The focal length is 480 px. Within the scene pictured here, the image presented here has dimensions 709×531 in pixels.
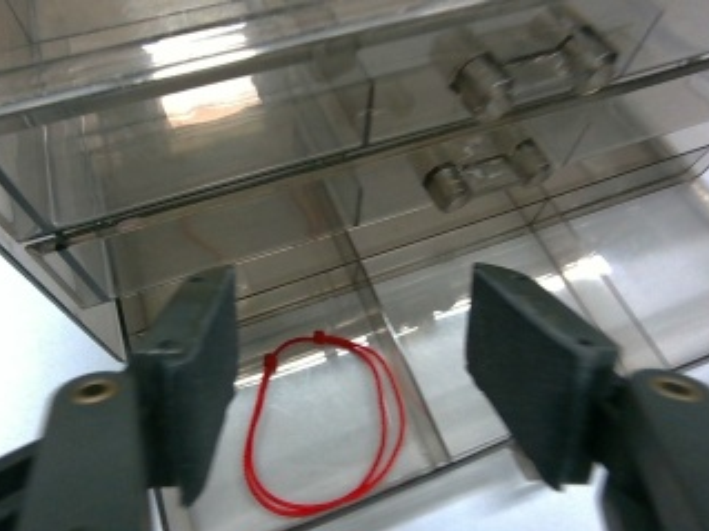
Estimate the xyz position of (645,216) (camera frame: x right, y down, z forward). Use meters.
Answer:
(0.114, -0.019, 0.199)

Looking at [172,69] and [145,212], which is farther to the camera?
[145,212]

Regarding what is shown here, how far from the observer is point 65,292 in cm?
11.3

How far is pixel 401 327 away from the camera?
168mm

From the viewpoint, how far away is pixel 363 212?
13.7cm

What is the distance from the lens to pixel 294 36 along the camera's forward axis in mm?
83

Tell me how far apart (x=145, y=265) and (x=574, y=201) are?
16.2 centimetres

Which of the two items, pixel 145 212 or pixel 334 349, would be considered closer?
pixel 145 212

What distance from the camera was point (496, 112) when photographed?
103 mm

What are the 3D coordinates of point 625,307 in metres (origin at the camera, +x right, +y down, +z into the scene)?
(0.095, 0.015, 0.178)

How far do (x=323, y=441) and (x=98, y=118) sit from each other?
11.0cm

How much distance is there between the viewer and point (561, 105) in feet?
0.422

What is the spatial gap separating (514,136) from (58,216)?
0.113 metres

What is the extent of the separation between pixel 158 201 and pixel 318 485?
0.094 m

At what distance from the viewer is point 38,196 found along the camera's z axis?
0.089 metres

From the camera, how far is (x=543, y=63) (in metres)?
0.108

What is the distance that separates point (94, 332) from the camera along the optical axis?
0.131m

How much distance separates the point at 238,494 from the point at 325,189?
0.302 feet

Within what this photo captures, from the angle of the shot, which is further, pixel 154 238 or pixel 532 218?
pixel 532 218

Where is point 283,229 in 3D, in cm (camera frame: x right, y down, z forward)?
(-2.0, -1.0, 13.1)

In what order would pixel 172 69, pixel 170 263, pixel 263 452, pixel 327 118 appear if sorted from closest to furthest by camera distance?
pixel 172 69 → pixel 327 118 → pixel 170 263 → pixel 263 452

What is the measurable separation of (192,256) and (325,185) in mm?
40

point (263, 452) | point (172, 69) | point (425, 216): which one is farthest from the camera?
point (425, 216)
